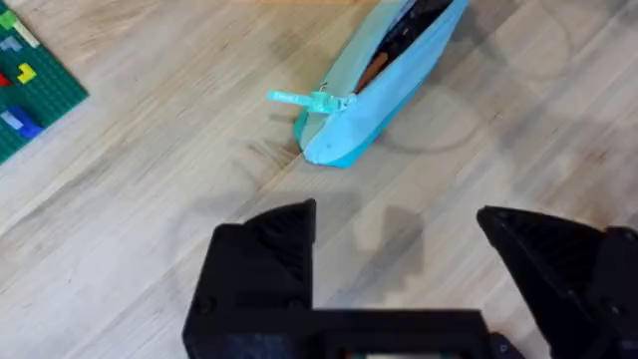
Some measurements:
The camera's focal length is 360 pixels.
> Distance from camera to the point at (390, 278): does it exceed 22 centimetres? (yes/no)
yes
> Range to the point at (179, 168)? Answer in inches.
Looks like 15.2 inches.
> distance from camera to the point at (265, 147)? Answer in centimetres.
Somewhere near 39.9 centimetres.
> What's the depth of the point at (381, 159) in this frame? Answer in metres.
That's 0.411 metres.
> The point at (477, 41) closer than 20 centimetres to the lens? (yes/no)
no
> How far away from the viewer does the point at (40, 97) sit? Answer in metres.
About 0.376 metres from the camera.
